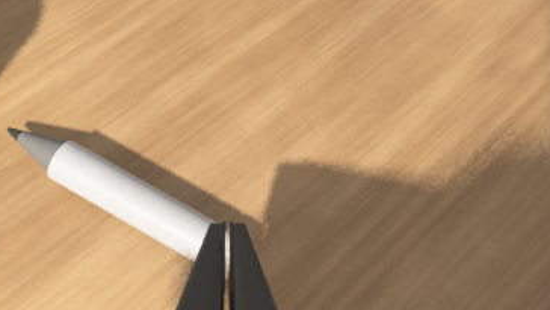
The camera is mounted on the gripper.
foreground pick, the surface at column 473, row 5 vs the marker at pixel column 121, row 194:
the marker at pixel column 121, row 194
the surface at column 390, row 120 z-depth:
0.231m
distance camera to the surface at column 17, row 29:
0.223m
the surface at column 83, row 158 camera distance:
0.191m
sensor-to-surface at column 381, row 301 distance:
0.201m
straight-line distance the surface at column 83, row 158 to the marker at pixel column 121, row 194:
0.017m
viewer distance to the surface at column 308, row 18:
0.245m
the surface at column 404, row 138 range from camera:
0.228m
